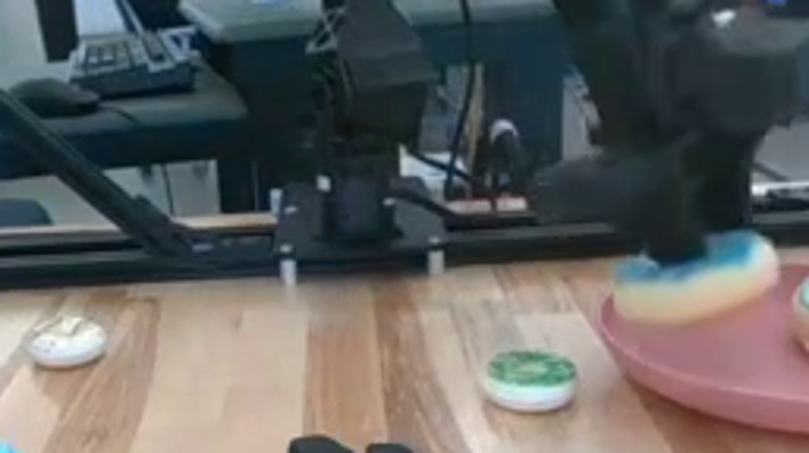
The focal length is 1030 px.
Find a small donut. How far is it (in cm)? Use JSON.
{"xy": [662, 294], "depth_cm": 52.7}
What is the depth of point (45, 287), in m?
0.767
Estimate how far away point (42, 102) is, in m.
1.127
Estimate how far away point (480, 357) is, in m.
0.591
